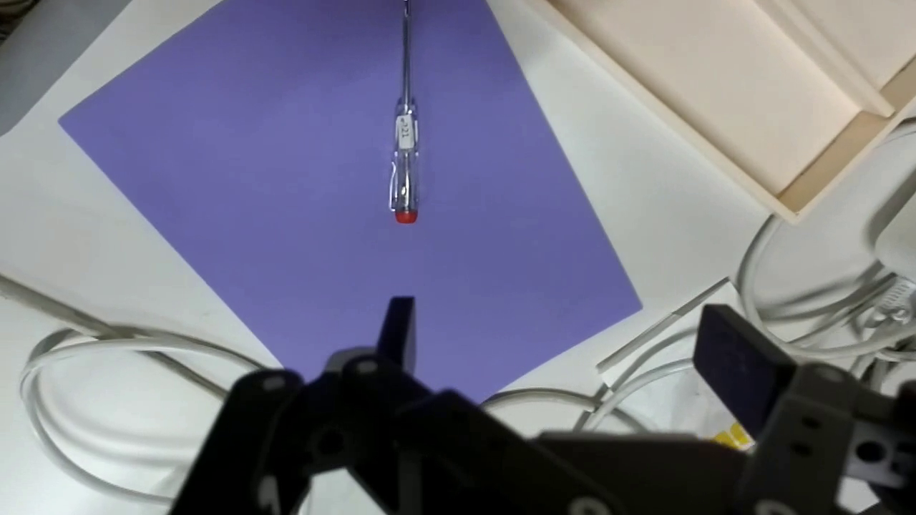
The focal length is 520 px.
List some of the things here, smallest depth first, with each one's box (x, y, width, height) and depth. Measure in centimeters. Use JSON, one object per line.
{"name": "gray plastic object", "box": [0, 0, 131, 136], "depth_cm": 30.2}
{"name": "purple paper sheet", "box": [61, 0, 579, 401], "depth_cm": 33.3}
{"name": "clear screwdriver", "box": [389, 0, 30, 224], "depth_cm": 34.7}
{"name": "light wooden tray", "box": [527, 0, 389, 222], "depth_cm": 34.9}
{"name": "white cable", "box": [583, 359, 110, 72], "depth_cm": 42.0}
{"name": "white cable", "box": [582, 282, 308, 148], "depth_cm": 42.3}
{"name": "white cable", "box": [480, 388, 171, 45], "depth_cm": 43.6}
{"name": "white plastic packet", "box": [602, 280, 151, 169], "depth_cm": 43.9}

